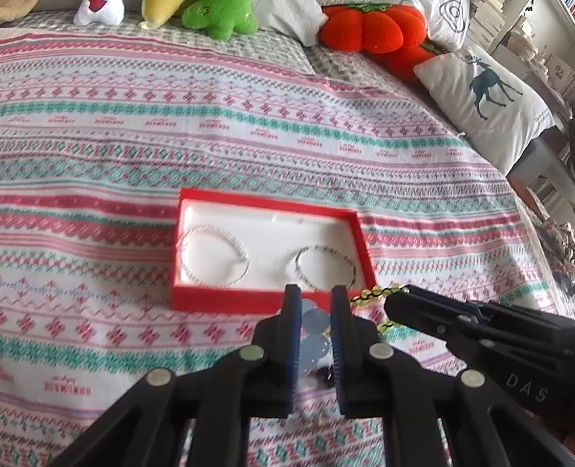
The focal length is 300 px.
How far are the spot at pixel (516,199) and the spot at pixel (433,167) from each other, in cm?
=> approx 23 cm
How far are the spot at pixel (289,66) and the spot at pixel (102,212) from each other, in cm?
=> approx 46 cm
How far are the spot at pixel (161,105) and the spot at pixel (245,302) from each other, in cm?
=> approx 28 cm
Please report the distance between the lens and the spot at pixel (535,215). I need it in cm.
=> Approximately 60 cm.
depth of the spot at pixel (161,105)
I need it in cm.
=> The spot at pixel (161,105) sits about 35 cm away.
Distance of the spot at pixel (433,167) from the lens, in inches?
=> 19 in.
